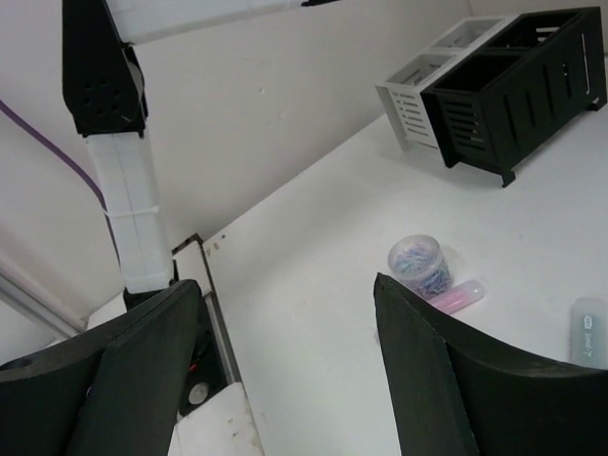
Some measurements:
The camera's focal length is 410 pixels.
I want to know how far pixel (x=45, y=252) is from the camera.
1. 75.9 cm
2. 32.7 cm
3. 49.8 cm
1

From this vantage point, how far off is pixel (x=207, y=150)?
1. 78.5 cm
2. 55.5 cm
1

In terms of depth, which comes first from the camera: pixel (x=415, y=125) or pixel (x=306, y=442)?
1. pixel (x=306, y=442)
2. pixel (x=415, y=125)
1

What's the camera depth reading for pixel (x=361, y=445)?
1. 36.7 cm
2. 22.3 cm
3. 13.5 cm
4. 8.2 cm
1

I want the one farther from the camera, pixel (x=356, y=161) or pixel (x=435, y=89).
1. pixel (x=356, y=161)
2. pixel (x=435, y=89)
1

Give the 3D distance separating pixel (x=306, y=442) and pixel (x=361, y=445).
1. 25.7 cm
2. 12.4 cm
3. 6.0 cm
3

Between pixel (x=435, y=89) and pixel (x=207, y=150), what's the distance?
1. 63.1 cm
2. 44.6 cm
2

